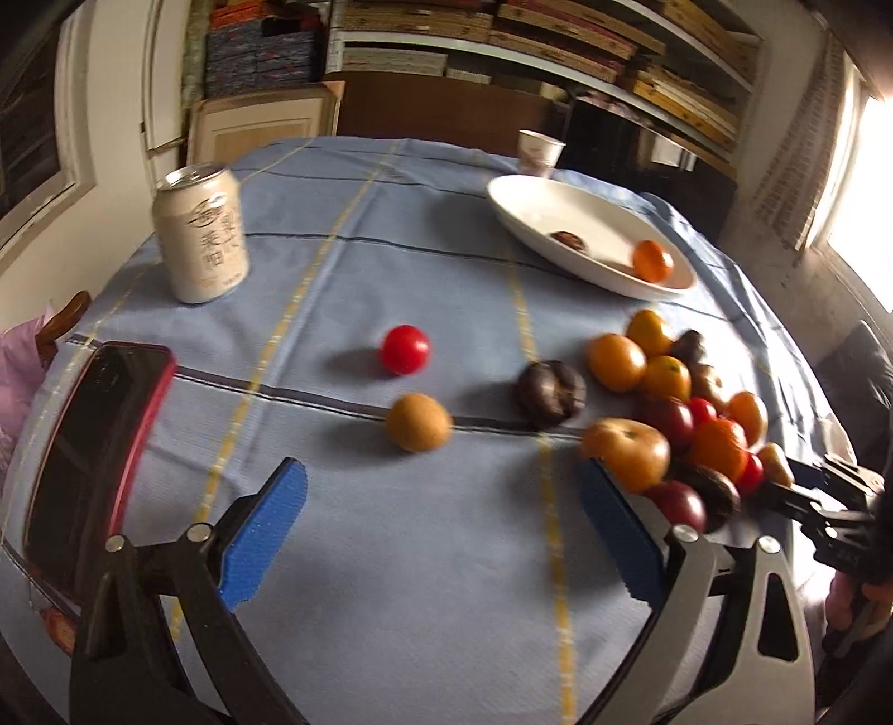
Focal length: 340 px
Question: If both were identical tools, which would look smaller to this wrist camera, the small tan round fruit at (417, 424) or the paper cup? Format: JSON
Answer: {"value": "the paper cup"}

Question: If this scene were split into depth-ordered layers for compositing, would the layer for the small tan round fruit at (417, 424) sit above the layer for the paper cup? Format: JSON
Answer: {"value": "yes"}

